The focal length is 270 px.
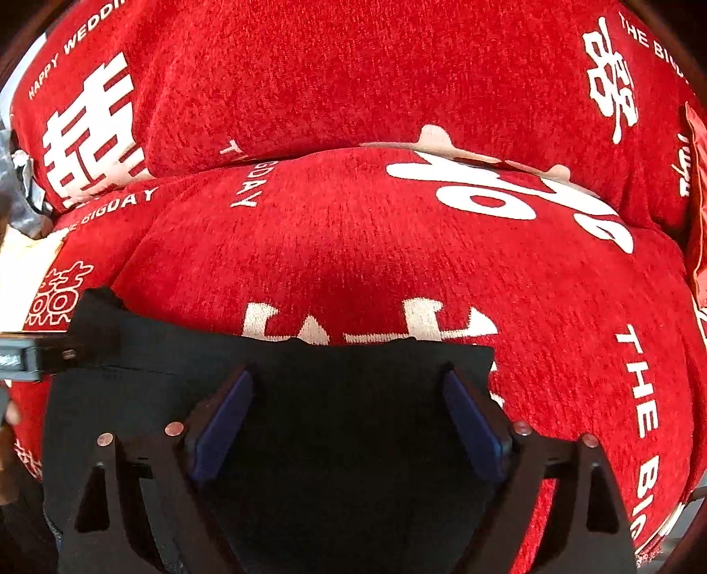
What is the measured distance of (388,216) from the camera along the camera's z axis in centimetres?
23.6

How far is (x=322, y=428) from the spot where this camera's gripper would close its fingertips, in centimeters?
2.9

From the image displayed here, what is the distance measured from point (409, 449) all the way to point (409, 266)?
129 millimetres

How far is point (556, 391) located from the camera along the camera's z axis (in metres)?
0.131

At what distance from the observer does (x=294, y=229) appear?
23.3 centimetres

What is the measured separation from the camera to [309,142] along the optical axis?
0.299 meters

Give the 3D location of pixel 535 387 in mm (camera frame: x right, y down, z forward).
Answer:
(119, 55, 135)

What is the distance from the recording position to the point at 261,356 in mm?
135

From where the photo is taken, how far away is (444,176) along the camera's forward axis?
277 millimetres

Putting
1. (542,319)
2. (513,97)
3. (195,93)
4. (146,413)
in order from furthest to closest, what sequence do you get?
(195,93)
(513,97)
(542,319)
(146,413)

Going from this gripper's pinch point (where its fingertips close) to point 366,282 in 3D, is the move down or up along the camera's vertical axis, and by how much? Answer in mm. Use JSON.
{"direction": "up", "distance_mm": 49}

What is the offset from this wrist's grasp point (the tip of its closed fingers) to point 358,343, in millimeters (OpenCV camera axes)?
(6, -11, 35)

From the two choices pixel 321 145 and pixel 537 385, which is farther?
pixel 321 145

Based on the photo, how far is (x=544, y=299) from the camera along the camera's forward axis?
0.566 feet

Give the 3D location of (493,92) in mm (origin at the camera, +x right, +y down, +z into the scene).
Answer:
(162, -231, 201)

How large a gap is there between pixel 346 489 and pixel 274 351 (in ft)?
0.258

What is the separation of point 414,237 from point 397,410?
0.146 m

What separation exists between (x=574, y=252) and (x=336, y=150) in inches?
11.88

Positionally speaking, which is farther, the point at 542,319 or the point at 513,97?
the point at 513,97

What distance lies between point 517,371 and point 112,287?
15.28 inches

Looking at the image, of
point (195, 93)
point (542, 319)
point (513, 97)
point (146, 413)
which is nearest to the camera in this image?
point (146, 413)

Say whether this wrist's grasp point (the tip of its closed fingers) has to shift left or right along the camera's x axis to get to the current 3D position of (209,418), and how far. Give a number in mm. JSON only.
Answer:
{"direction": "left", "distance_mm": 48}

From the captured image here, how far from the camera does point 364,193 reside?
10.28 inches

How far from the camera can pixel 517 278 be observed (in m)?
0.186

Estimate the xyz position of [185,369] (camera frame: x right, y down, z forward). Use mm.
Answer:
(-92, 39, 132)

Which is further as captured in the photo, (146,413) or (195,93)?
(195,93)
